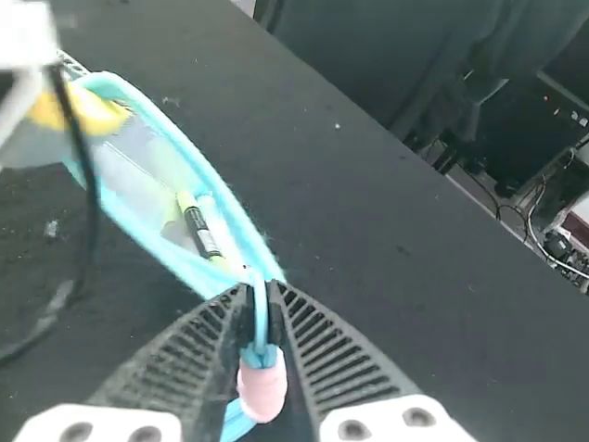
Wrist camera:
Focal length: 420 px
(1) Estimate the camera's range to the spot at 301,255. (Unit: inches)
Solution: 14.7 in
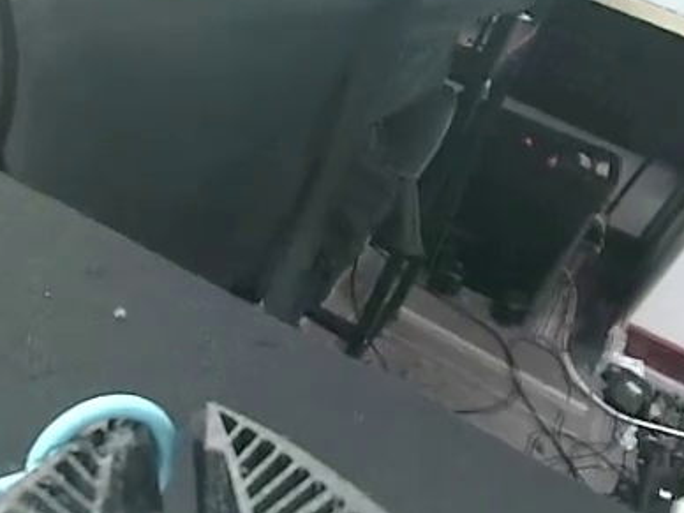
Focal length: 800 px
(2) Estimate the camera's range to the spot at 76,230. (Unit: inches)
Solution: 17.5 in
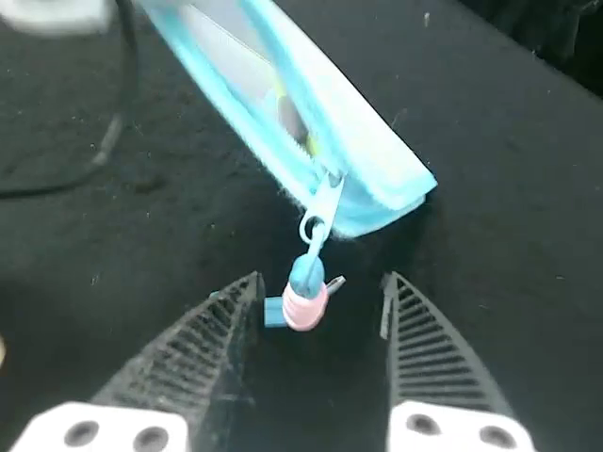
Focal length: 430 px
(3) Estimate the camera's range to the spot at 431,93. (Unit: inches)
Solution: 15.0 in
